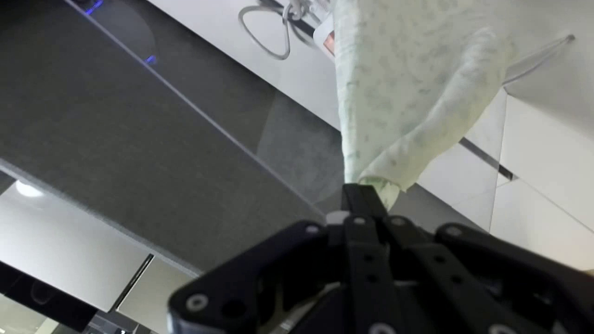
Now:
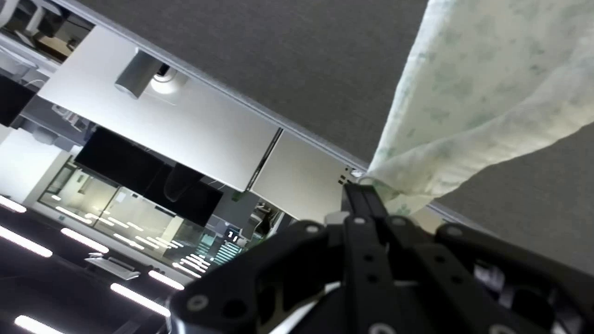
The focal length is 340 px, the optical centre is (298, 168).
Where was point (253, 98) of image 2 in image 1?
[116, 221]
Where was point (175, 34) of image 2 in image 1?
[34, 152]
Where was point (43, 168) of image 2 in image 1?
out of view
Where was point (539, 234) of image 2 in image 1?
out of view
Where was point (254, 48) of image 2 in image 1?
[126, 170]
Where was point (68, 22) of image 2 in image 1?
out of view
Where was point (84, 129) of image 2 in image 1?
out of view
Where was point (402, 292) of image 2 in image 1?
on the gripper
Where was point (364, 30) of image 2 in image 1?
[243, 157]
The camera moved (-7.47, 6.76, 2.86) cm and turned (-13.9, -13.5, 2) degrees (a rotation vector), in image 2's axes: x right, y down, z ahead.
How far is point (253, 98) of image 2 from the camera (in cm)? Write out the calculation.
In image 1: (116, 221)
Lens distortion: small
Corrected for the turn = (116, 221) rotated by (13.9, 13.5, -2) degrees = (211, 141)
Parallax in y = 141 - 98 = 43 px
Pixels from centre = 141 - 168 = -27 px
Depth = (focal length * move down - pixels from centre * move ahead) / parallax = (340 * 6.76 - (-27) * 2.86) / 43 = (2298.4 - (-77.22)) / 43 = 2375.62 / 43 = 55.2 cm
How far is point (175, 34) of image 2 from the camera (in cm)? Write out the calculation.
In image 1: (34, 152)
Lens distortion: small
Corrected for the turn = (34, 152) rotated by (13.9, 13.5, -2) degrees = (136, 82)
Parallax in y = 82 - 34 = 48 px
Pixels from centre = 82 - 168 = -86 px
Depth = (focal length * move down - pixels from centre * move ahead) / parallax = (340 * 6.76 - (-86) * 2.86) / 48 = (2298.4 - (-245.96)) / 48 = 2544.36 / 48 = 53.0 cm
